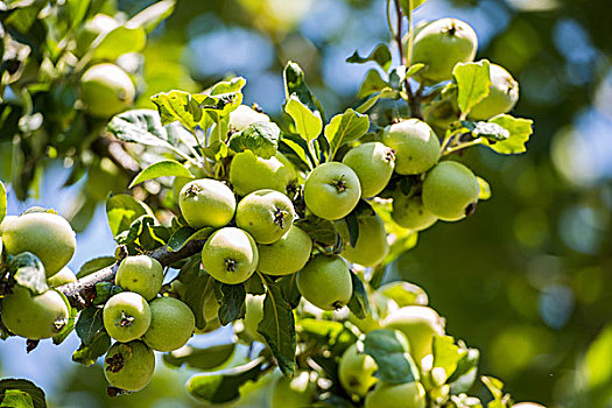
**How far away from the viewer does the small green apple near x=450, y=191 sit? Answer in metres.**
0.76 m

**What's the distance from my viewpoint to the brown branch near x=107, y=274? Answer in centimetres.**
69 cm

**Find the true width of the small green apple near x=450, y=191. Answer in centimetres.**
4 cm

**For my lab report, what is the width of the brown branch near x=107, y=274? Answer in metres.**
0.01 m

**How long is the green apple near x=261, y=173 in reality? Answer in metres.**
0.04 m

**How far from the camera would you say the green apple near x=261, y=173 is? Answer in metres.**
0.71 m

